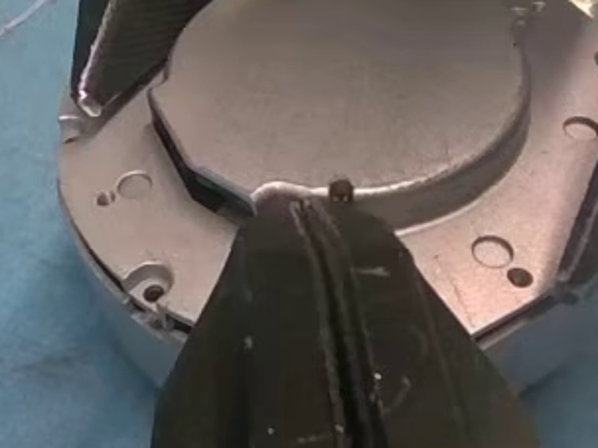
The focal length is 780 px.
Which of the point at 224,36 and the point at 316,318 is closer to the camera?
the point at 316,318

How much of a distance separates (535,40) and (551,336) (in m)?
0.047

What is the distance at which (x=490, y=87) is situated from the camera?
114mm

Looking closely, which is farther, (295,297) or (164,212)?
(164,212)

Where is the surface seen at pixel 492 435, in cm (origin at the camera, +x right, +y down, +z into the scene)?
(1.5, 1.6, 6.4)

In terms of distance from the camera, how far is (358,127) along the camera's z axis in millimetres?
111

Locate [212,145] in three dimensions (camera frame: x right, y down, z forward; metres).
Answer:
(-0.012, -0.011, 0.110)

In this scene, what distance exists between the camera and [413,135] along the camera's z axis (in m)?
0.109

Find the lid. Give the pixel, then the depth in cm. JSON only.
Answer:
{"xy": [354, 85], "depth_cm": 11.5}

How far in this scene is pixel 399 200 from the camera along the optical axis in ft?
0.344

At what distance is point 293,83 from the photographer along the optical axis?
0.380 feet

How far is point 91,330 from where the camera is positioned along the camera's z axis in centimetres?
13.9

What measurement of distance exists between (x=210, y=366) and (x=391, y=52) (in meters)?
0.068

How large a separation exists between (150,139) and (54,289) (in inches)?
1.77

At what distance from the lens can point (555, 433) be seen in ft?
0.426

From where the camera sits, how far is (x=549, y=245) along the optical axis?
0.103 metres

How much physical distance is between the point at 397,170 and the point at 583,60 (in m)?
0.039

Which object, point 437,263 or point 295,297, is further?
point 437,263

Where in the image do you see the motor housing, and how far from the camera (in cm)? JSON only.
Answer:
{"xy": [103, 255], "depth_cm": 10.6}
